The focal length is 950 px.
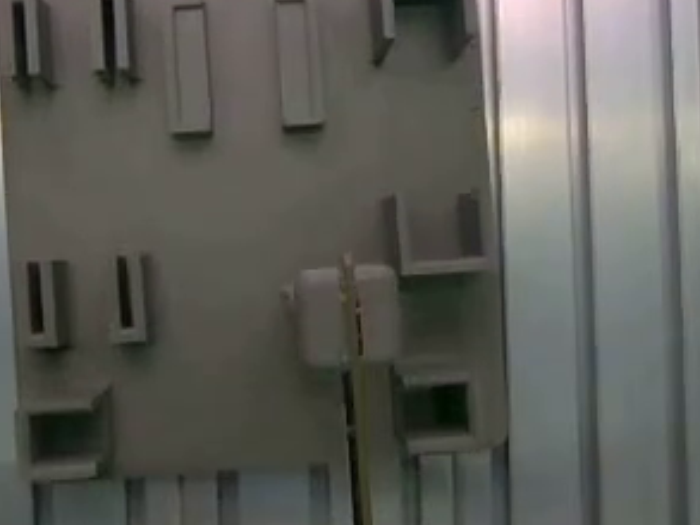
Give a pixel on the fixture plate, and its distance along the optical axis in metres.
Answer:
[223,232], 0.404 metres

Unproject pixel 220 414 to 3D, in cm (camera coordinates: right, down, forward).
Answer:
(-5.5, 6.5, 40.4)

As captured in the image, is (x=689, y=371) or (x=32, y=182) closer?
(x=32, y=182)

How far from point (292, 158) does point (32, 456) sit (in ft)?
0.529

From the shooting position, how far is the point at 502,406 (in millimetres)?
416

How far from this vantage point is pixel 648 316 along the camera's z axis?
1.394 ft

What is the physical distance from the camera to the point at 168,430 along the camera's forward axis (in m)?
0.402

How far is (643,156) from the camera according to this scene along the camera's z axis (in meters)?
0.426

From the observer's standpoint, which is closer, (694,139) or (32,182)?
(32,182)

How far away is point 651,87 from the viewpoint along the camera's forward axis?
1.402 feet

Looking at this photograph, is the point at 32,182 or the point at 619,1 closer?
the point at 32,182

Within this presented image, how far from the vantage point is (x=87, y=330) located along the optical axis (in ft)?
1.310

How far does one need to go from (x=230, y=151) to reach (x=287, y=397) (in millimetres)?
108

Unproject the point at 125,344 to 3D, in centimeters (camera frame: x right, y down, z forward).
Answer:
(-9.6, 3.5, 40.0)

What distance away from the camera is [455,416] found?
38.6cm

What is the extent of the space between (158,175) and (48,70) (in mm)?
63

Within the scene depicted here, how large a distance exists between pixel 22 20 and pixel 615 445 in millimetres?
312

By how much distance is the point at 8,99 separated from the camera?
0.399 metres
